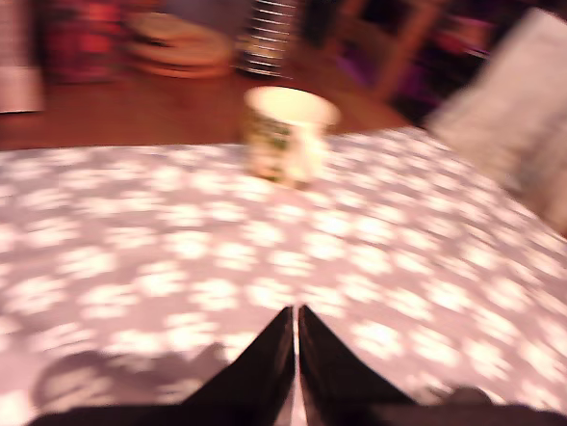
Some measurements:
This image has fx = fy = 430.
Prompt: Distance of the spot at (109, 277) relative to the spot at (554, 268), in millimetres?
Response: roughly 422 millimetres

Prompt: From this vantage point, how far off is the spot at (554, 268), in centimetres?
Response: It's about 44.5 centimetres away.

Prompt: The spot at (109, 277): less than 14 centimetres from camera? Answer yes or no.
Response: No

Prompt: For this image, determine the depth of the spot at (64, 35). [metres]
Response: I'd say 0.522 metres.

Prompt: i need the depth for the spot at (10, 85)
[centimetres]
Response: Roughly 46.0 centimetres from the viewpoint.

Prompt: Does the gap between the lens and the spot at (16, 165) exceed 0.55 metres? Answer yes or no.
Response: No

